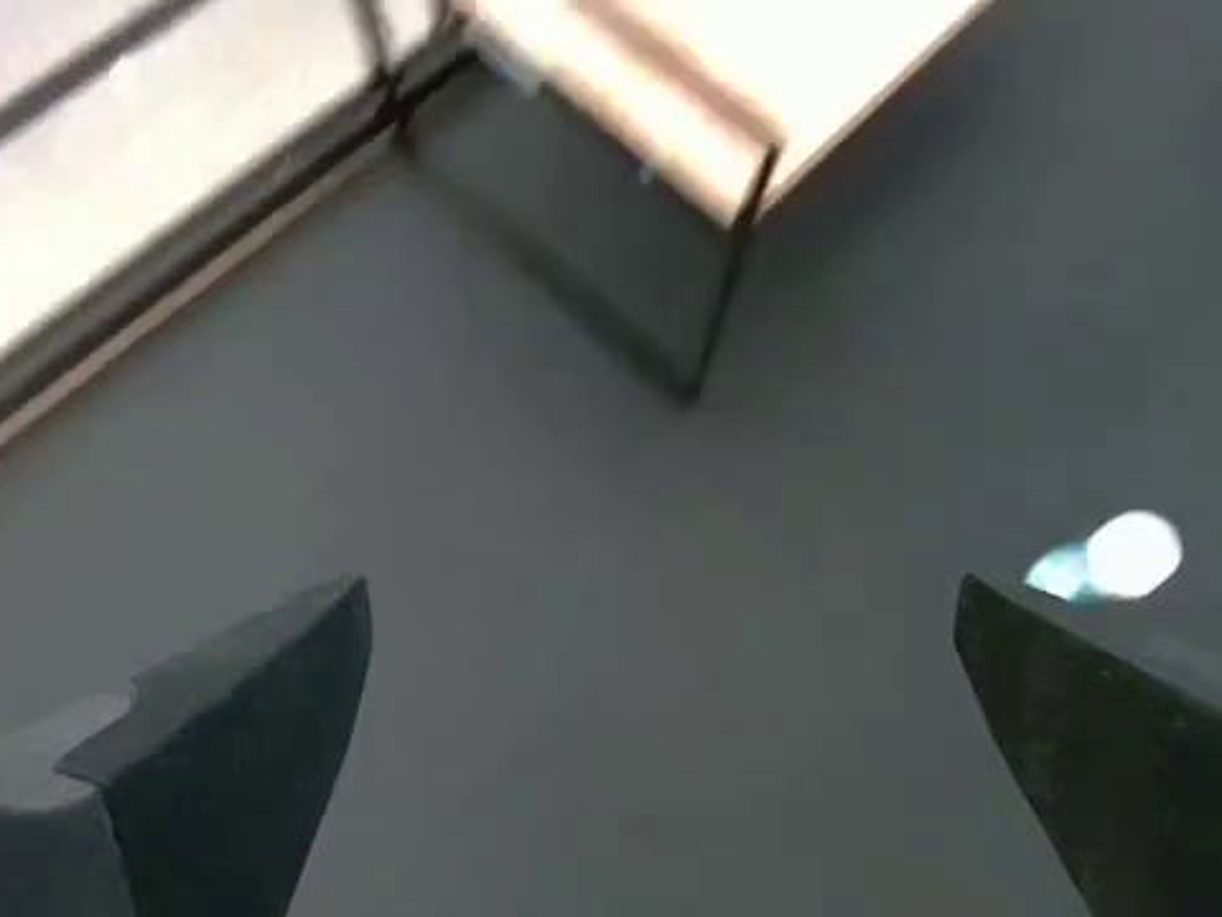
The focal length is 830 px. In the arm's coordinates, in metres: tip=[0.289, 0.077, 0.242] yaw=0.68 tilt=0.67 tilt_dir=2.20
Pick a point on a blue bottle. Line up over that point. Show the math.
Blue bottle: pixel (1113, 559)
Going straight down, the gripper lands at: (589, 696)
Offset right in the image ≈ 0.191 m
Offset up in the image ≈ 0.045 m
Image right, in the arm's axes = (cos(yaw), sin(yaw)) = (cos(0.68), sin(0.68)) = (0.778, 0.629)
Image up, in the arm's axes = (-sin(yaw), cos(yaw)) = (-0.629, 0.778)
Move = offset right × image right + offset up × image up = 0.191 × (0.778, 0.629) + 0.045 × (-0.629, 0.778) = (0.120, 0.155) m
New position = tip + move = (0.289, 0.077) + (0.120, 0.155) = (0.409, 0.232) m
Distance to move = √(0.120² + 0.155²) = 0.196 m
Lined up before the move (within 0.02 m)? 0.196 ≥ 0.02, so no
